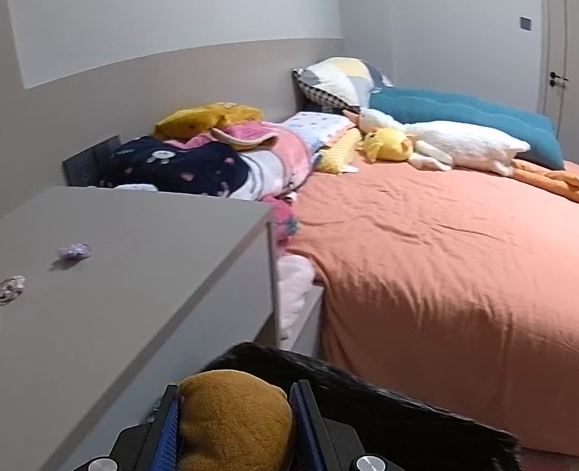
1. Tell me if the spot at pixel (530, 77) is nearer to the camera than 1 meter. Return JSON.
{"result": false}
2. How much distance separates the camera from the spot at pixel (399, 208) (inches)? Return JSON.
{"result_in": 44.5}
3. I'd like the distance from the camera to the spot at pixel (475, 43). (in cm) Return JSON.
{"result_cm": 234.1}
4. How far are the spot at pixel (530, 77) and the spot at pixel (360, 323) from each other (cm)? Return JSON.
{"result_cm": 262.4}
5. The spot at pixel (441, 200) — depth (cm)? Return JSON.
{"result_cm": 118.9}
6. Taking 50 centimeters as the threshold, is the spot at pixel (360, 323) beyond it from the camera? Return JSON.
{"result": true}
